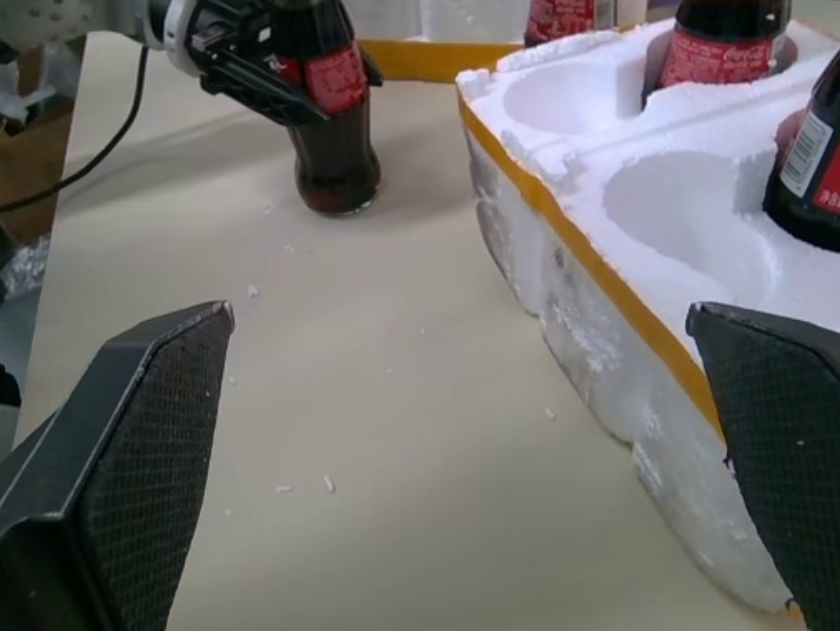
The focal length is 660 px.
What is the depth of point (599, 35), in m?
0.338
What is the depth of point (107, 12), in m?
0.413
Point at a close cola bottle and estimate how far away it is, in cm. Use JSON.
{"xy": [316, 50], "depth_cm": 35.2}
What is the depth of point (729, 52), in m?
0.293
